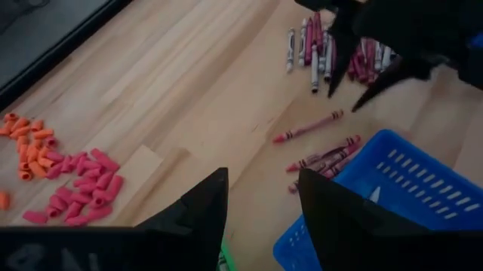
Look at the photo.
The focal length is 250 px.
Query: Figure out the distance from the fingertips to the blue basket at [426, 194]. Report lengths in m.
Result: 0.201
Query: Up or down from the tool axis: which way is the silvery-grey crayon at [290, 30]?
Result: up
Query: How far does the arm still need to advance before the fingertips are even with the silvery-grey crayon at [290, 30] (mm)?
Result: 307
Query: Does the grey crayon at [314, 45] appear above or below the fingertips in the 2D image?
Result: above
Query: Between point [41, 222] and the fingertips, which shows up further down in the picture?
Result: point [41, 222]
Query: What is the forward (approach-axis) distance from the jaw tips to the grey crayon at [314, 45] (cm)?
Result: 27.1
